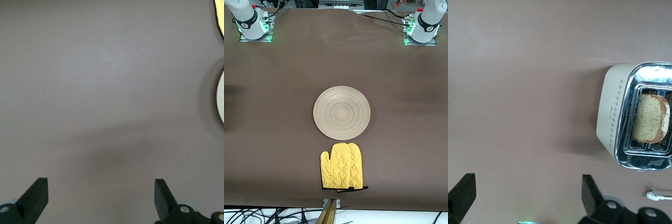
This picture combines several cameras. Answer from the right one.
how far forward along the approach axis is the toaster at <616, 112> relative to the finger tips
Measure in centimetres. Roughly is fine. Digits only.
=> 26
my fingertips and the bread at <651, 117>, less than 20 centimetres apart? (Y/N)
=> N
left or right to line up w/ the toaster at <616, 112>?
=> right
